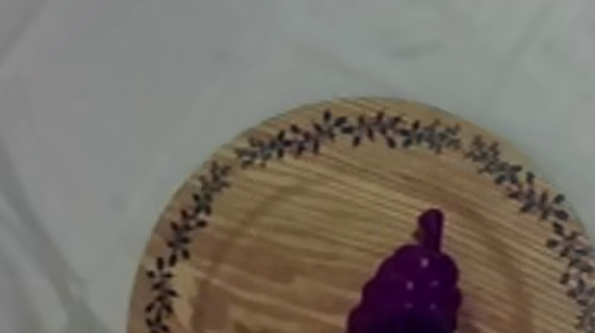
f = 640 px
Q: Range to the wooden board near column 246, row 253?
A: about 45.5 cm
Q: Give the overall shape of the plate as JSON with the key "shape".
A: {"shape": "round"}
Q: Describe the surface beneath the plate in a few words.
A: A pale, greyish-white surface
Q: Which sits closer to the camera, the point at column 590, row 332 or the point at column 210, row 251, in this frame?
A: the point at column 590, row 332
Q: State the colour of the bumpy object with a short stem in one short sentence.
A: The bumpy object is purple.
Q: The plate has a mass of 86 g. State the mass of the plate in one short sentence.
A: The plate has a mass of 86 g.
